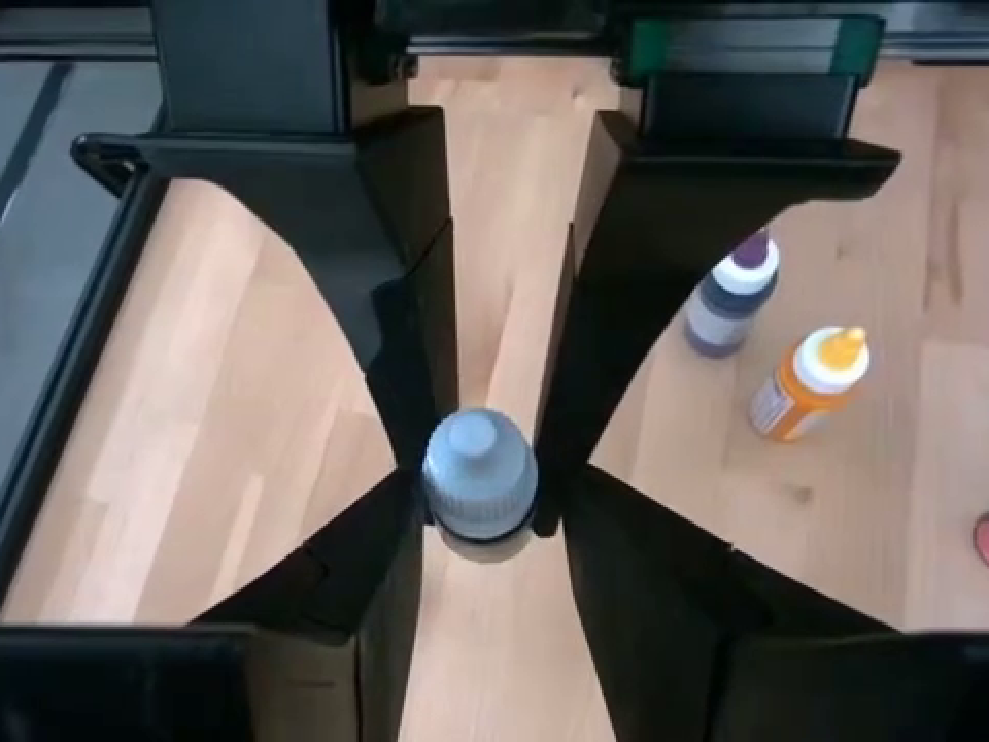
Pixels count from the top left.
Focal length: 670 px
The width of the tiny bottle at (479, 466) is 1.8 cm.
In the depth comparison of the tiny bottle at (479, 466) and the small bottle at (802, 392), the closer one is the tiny bottle.
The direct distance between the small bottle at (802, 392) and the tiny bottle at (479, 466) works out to 25.9 cm.
